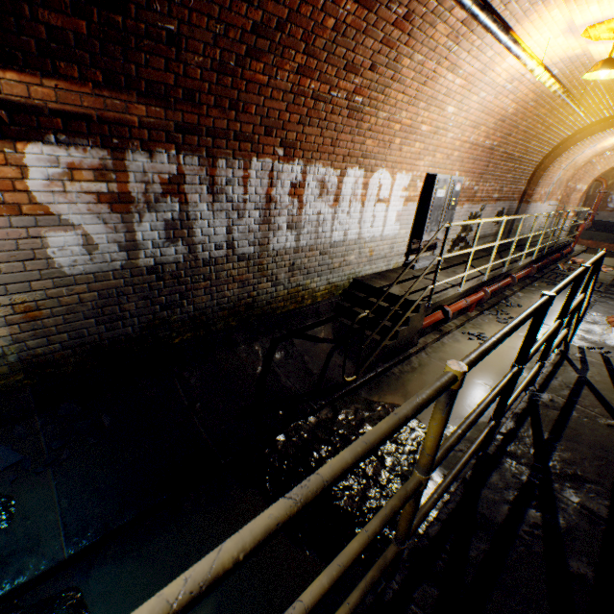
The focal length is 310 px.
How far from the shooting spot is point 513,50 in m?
3.74

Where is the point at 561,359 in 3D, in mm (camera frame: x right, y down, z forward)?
(2999, 621, 3609)

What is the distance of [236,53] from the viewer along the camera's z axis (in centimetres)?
285

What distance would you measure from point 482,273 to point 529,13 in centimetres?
436

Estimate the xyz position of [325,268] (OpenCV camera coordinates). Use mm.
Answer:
(314, -652, 5199)

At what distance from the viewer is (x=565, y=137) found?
9.28m

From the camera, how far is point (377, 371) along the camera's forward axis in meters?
4.61

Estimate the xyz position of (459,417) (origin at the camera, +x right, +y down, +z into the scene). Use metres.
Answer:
(2.00, 1.44, 4.02)

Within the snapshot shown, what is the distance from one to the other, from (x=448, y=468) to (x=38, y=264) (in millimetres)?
4424

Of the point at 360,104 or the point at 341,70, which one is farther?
the point at 360,104

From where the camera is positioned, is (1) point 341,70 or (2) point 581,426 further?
(1) point 341,70

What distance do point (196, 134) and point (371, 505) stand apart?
390 centimetres

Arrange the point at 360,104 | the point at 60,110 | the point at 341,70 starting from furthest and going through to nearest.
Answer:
the point at 360,104, the point at 341,70, the point at 60,110

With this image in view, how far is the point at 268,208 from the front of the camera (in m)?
4.02

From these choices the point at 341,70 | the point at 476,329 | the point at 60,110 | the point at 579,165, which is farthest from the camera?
the point at 579,165

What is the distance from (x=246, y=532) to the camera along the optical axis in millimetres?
520

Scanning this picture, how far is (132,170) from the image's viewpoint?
2863 mm

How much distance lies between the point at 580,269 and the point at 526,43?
404 centimetres

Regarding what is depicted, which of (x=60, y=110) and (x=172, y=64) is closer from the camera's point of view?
(x=60, y=110)

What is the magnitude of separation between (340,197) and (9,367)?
14.5ft

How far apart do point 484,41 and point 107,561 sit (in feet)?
22.8

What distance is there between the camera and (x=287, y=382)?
4124 millimetres

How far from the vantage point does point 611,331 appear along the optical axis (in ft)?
21.2
